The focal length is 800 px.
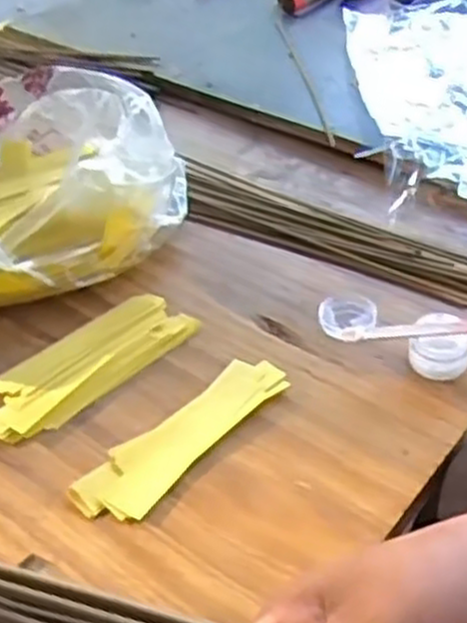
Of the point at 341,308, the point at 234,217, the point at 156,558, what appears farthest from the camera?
the point at 234,217

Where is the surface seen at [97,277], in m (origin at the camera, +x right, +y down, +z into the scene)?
(-0.092, -0.024, 0.552)

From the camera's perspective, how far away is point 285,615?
0.237 m

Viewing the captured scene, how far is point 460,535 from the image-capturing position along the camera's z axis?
23.5 centimetres

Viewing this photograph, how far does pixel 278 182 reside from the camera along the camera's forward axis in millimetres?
662

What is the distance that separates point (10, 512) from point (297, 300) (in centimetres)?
22.6

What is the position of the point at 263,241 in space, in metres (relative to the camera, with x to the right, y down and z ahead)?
(0.023, -0.053, 0.599)

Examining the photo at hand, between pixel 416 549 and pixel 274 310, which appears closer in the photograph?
pixel 416 549

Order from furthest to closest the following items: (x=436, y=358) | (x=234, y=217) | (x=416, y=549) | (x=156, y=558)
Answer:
1. (x=234, y=217)
2. (x=436, y=358)
3. (x=156, y=558)
4. (x=416, y=549)

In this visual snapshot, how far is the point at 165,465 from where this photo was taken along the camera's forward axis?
0.445 metres

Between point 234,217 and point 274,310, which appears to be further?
point 234,217

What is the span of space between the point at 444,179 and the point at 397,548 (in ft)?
1.407

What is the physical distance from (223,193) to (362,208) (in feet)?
0.369

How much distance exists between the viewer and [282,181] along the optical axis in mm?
663

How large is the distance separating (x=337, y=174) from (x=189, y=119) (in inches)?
6.84

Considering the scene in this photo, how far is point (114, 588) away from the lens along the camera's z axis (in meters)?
0.397

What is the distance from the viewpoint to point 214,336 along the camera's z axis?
52.2 centimetres

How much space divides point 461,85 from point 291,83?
16.6 centimetres

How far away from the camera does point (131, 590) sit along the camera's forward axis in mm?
396

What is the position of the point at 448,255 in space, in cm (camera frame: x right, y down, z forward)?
(15.4, -4.1, 56.4)

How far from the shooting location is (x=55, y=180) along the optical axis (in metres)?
0.665

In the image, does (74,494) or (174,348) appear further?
(174,348)

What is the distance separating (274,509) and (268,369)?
9.8 cm
